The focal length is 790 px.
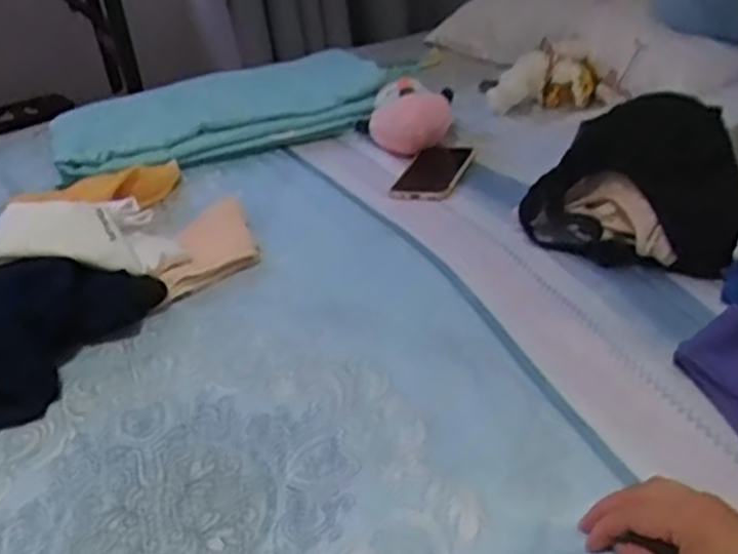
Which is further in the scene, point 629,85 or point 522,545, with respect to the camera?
point 629,85

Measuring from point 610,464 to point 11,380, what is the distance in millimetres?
491

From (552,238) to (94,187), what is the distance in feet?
1.821

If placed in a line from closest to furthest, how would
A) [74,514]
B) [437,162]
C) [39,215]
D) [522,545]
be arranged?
[522,545] → [74,514] → [39,215] → [437,162]

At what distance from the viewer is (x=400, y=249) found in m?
0.855

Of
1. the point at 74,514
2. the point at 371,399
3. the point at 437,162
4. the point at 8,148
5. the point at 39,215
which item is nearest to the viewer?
the point at 74,514

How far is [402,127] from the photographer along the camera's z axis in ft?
3.463

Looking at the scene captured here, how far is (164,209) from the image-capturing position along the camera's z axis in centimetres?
101.8

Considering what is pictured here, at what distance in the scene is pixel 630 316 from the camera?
695mm

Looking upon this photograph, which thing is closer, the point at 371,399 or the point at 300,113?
the point at 371,399

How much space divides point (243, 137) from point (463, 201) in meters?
0.368

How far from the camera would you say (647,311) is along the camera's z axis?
0.696 meters

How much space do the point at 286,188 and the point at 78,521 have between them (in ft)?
1.786

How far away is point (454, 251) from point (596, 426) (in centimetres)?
28.6

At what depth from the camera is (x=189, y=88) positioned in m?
1.211

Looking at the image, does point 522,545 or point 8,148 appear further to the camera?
point 8,148

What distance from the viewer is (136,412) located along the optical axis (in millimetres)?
661

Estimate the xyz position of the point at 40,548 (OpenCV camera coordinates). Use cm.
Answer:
(-22.8, 18.8, 55.6)

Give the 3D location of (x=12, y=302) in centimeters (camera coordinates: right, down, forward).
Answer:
(-31.4, 2.2, 70.6)

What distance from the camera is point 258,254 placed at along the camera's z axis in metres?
0.861

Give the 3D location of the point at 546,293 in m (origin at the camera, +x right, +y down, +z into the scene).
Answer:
(0.169, 0.016, 0.751)

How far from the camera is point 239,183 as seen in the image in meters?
1.066

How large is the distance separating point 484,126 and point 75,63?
1.048m
